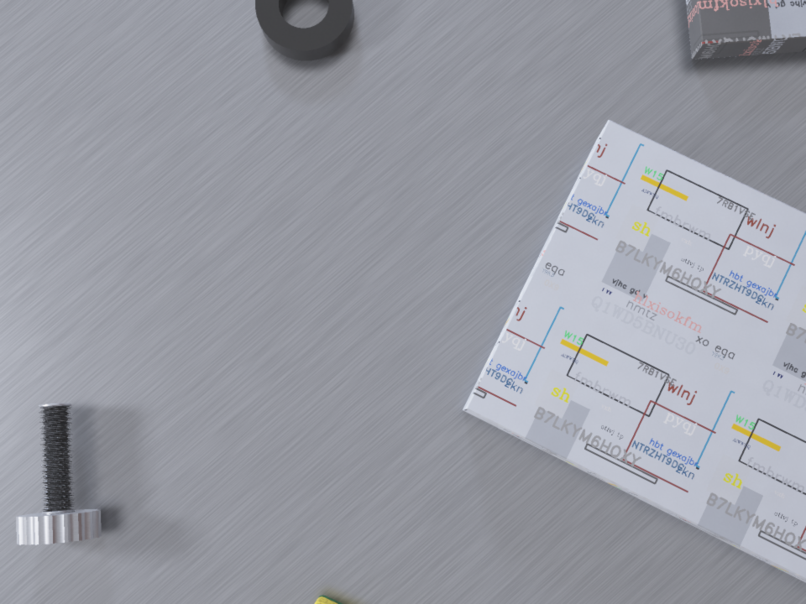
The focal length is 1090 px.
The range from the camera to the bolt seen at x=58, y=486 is 0.64 m.
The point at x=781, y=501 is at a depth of 0.62 m.
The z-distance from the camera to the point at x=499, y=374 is 0.63 m.
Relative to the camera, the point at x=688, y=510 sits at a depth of 0.62 m.
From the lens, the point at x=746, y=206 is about 0.64 m away.
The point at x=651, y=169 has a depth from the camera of 0.64 m.
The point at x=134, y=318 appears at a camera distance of 0.69 m.
